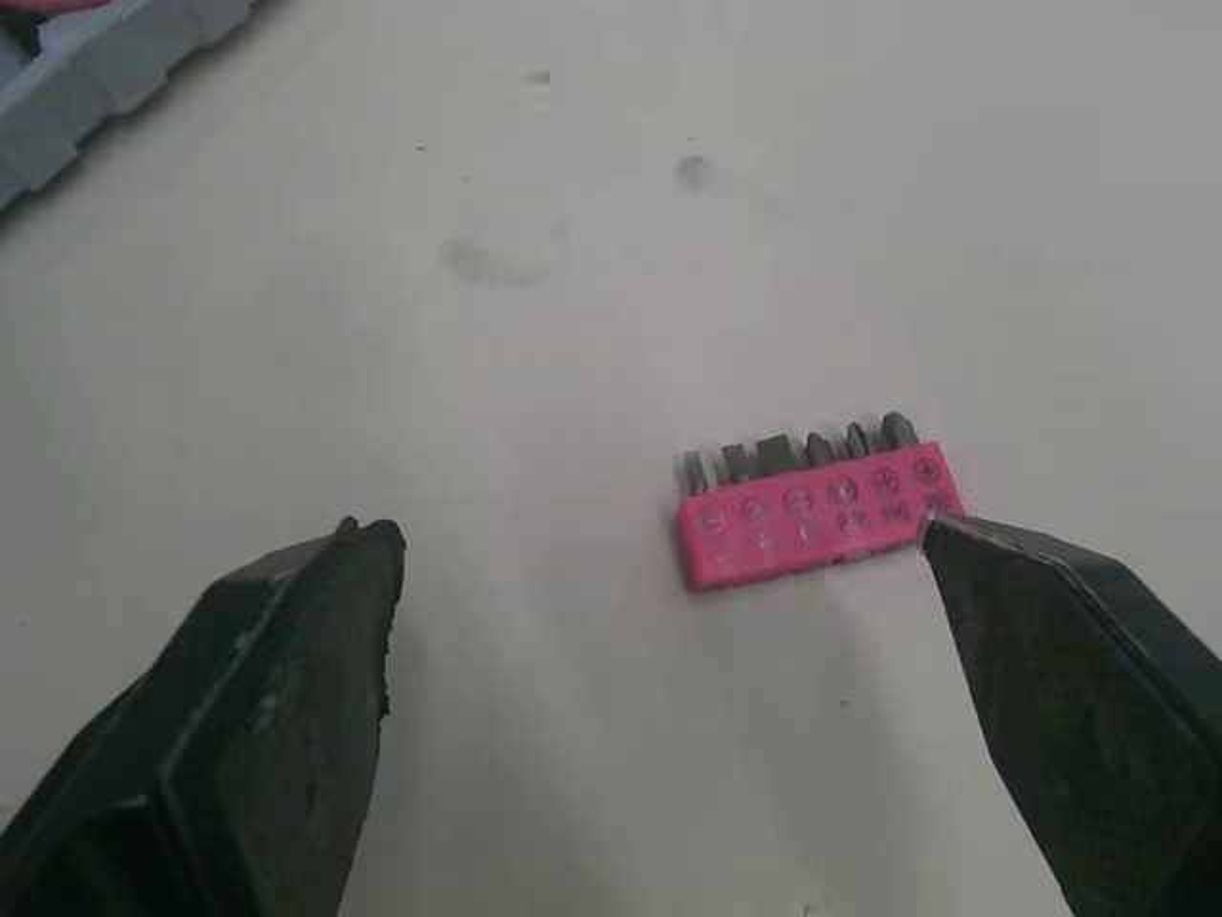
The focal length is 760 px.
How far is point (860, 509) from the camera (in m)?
0.135
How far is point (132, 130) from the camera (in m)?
0.184
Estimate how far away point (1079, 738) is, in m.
0.067
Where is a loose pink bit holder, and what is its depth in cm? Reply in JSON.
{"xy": [810, 514], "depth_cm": 13.5}
